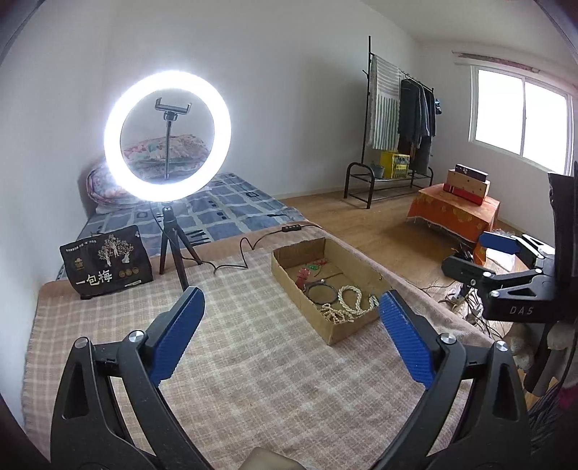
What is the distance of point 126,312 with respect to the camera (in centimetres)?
37.0

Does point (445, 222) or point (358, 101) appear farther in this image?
point (358, 101)

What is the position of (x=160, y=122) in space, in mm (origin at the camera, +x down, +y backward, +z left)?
(-738, -1239, 898)

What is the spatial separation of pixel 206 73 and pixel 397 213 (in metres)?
2.00

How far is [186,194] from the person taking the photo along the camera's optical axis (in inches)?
16.62

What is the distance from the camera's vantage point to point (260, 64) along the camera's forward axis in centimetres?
142.7

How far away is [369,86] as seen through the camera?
1655 millimetres

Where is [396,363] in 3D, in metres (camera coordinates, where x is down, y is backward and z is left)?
(0.238, -0.306, -0.188)

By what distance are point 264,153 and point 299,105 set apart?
0.55 meters

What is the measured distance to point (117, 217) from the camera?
0.85 m

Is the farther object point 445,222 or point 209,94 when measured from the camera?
point 445,222

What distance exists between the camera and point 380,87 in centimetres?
166.7

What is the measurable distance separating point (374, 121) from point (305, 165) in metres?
0.80

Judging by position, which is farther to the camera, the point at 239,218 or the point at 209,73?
the point at 209,73

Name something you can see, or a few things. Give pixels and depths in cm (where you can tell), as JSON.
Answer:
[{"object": "box", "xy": [289, 278]}, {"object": "plaid blanket", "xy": [235, 362], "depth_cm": 31.6}]

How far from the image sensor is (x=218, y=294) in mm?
465

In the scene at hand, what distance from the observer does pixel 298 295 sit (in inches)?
16.27

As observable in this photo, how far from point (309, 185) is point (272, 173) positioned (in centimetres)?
44.3
